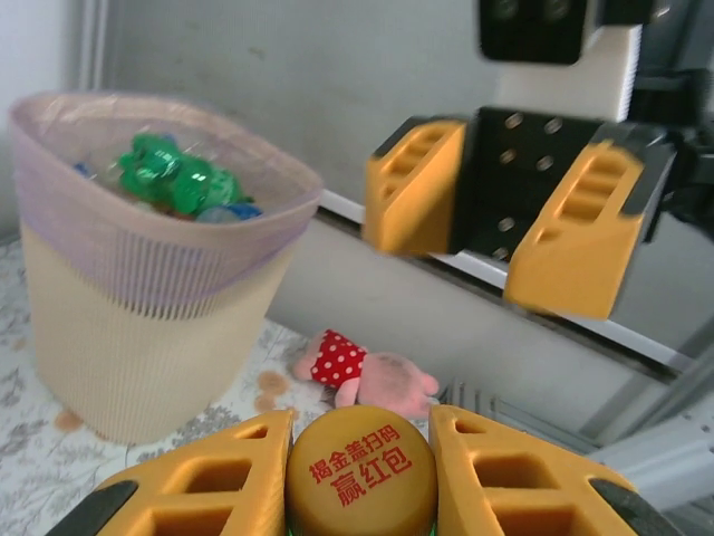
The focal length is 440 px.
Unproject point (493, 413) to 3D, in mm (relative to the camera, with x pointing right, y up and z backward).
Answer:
(243, -249, -750)

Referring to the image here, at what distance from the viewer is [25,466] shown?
16.49 inches

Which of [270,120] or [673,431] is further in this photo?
[270,120]

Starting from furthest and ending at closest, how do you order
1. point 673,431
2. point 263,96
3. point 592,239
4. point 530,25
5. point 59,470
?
point 263,96 > point 59,470 > point 673,431 > point 530,25 > point 592,239

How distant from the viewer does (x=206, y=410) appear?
1.790 feet

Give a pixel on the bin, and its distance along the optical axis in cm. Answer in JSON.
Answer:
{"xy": [146, 303], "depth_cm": 36.5}

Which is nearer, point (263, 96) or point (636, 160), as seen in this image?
point (636, 160)

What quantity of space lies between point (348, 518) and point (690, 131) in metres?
0.26

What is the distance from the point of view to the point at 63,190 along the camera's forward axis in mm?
321

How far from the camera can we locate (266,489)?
62 mm

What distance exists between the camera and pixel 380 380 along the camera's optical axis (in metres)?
0.61

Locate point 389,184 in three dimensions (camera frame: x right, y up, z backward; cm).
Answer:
(1.3, 3.0, -15.7)

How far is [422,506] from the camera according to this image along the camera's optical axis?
75 mm

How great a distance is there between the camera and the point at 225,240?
345mm

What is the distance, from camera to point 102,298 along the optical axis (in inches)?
14.33

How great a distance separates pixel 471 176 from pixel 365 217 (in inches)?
2.56

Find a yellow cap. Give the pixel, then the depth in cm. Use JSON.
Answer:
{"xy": [359, 472], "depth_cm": 7.9}

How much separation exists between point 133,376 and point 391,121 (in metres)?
0.49

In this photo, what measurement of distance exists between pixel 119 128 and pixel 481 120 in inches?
17.17
